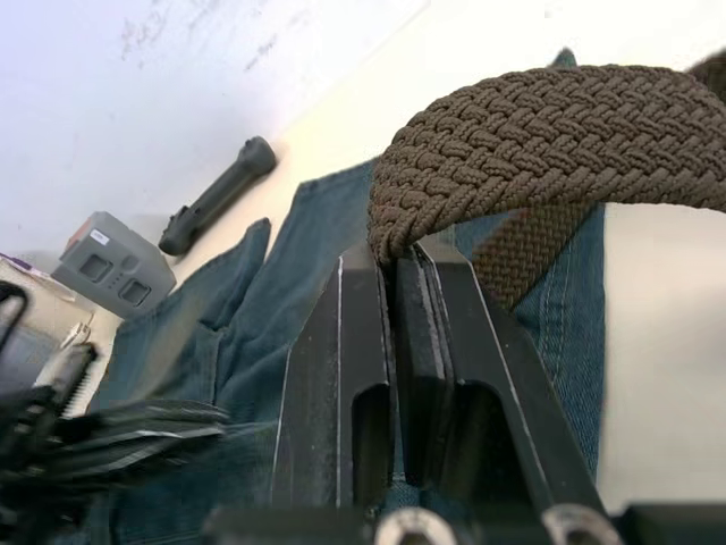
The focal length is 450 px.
<question>What distance separates the surface at column 312, row 249 from the camera? Roughly is fine.</question>
<answer>38cm</answer>
<question>Is the surface at column 64, row 457 at less than 30cm from the camera? Write 1 for yes and 0 for no.</question>
<answer>1</answer>
<question>What's the z-distance of the surface at column 170, row 355 from the camera? Roughly is fine.</question>
<answer>44cm</answer>
<question>Quick one: how much further out is the surface at column 145, row 275 than the surface at column 711, row 377? Roughly is fine.</question>
<answer>45cm</answer>
<question>Would you say the surface at column 60, row 309 sits under 50cm away from the camera? Write 1 for yes and 0 for no.</question>
<answer>0</answer>
<question>Not the pixel distance, the real one: how far is the surface at column 64, row 457 from the surface at column 60, row 309? Roughly is fine.</question>
<answer>71cm</answer>
<question>Estimate how far from the lens the surface at column 191, row 170 is. Roughly is fine.</question>
<answer>72cm</answer>
